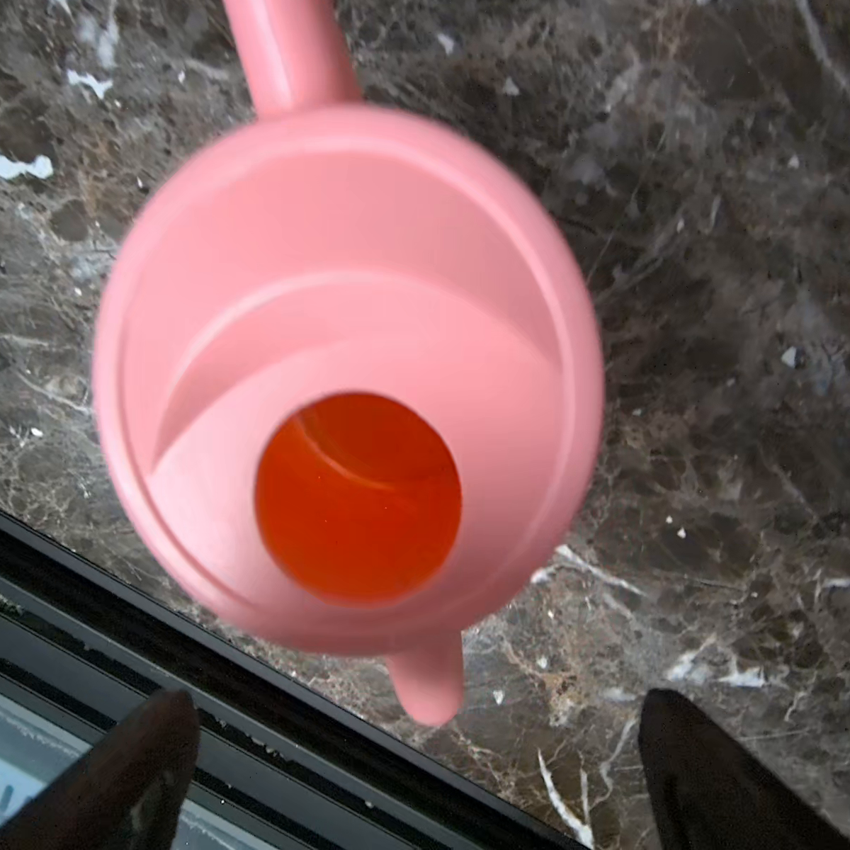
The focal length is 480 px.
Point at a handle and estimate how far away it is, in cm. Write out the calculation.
Location: (292, 45)
Edge pixels: (242, 64), (342, 35)
Span in pixels = √((342 − 242)² + (64 − 35)²) = 104 px
Real span ≈ 2.2 cm
Depth = focal length × real span ÷ span in pixels = 480 × 2.2 ÷ 104 = 10.2 cm
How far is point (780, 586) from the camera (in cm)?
20.8
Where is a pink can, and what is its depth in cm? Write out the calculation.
Location: (348, 364)
Edge pixels: (216, 613), (462, 138)
Span in pixels = √((462 − 216)² + (613 − 138)²) = 535 px
Real span ≈ 9.0 cm
Depth = focal length × real span ÷ span in pixels = 480 × 9.0 ÷ 535 = 8.1 cm
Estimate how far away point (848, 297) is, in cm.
18.7
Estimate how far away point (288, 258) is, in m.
0.079
